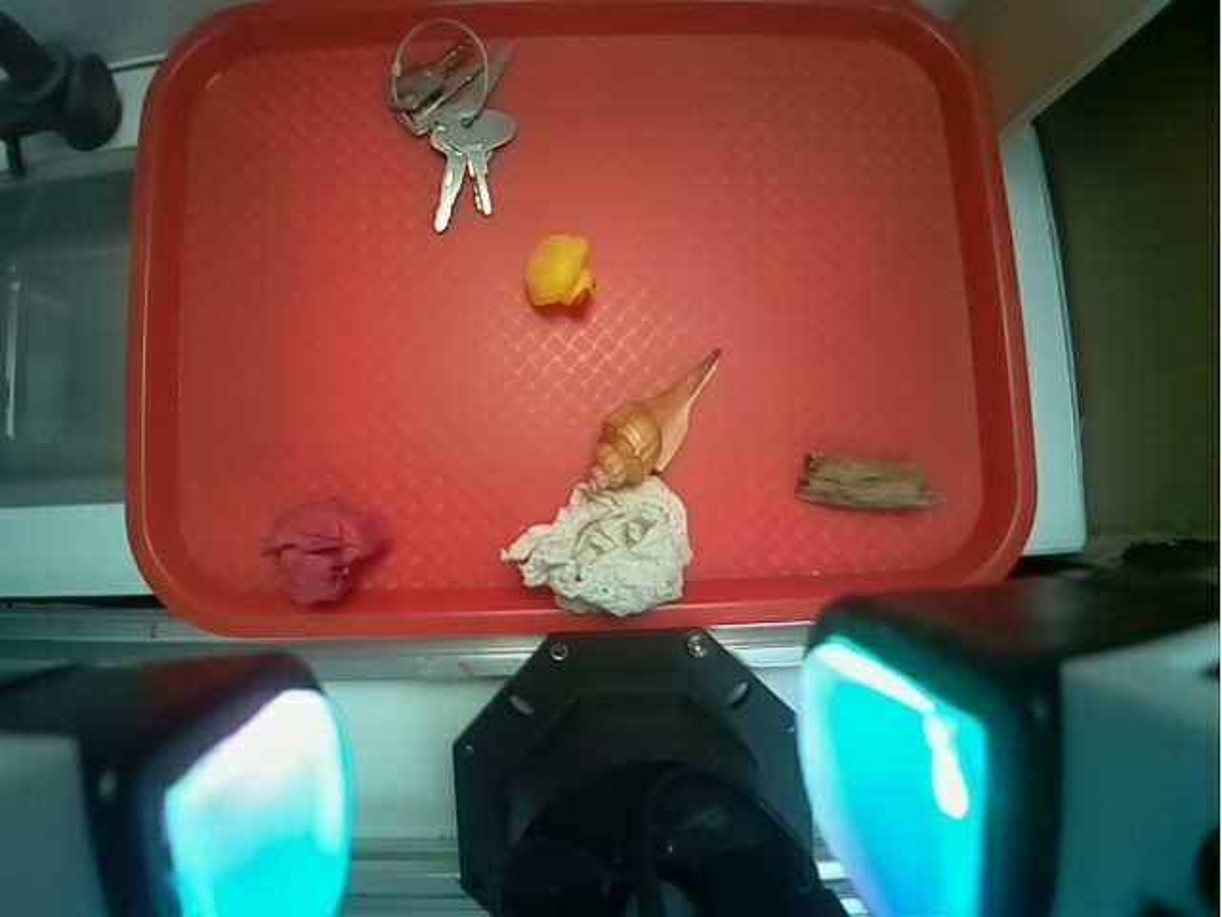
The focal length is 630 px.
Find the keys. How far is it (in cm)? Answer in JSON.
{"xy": [457, 132], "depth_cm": 28.6}
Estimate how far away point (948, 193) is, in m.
0.295
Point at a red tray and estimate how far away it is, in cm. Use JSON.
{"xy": [172, 383], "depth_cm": 27.6}
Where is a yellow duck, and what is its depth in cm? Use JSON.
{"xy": [558, 270], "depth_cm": 26.8}
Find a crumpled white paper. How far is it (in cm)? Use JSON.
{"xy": [606, 545], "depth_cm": 24.6}
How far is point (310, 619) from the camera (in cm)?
26.4
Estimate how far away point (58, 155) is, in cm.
29.2
